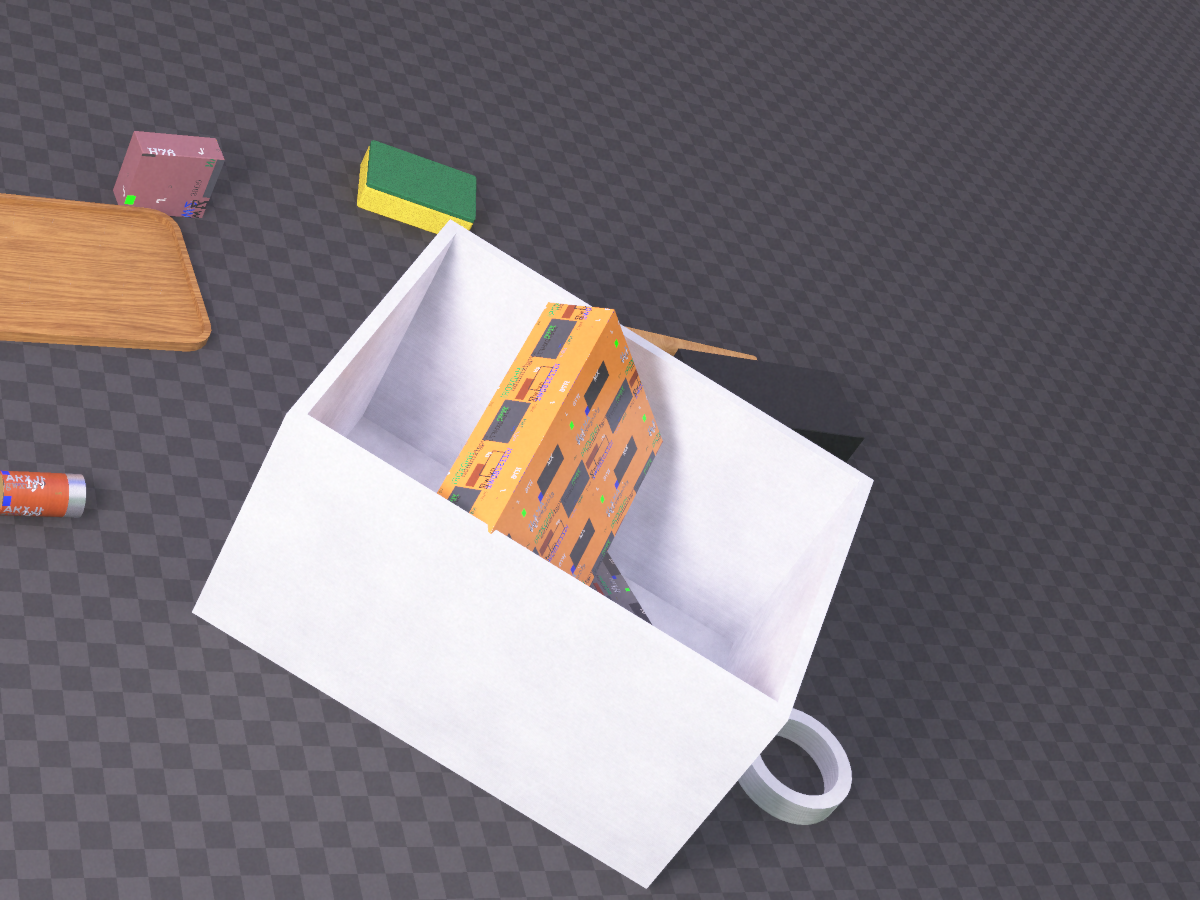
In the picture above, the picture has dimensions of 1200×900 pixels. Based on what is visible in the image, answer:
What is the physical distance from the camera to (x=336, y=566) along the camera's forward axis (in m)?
1.36

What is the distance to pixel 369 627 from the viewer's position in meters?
1.38

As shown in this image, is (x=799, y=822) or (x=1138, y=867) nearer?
(x=799, y=822)

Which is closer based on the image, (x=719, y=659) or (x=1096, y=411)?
(x=719, y=659)

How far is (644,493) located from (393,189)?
44.7 centimetres

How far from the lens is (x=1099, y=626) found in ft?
6.31

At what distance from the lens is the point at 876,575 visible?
182.3 cm

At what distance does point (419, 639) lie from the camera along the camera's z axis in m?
1.37

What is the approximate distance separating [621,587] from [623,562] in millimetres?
150

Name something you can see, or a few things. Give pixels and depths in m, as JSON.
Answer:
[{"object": "sponge", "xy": [415, 189], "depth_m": 1.867}, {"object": "battery", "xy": [42, 494], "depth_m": 1.407}]

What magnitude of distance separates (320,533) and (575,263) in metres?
0.69

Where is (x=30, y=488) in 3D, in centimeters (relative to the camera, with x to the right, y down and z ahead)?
(-41.8, 2.8, 140.3)

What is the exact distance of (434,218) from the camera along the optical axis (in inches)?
73.74

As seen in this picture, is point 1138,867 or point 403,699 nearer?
point 403,699

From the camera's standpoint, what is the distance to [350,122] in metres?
1.96

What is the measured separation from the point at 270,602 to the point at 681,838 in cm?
34.7

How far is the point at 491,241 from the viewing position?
192.1 centimetres

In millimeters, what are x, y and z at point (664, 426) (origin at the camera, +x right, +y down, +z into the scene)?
(53, -19, 1562)
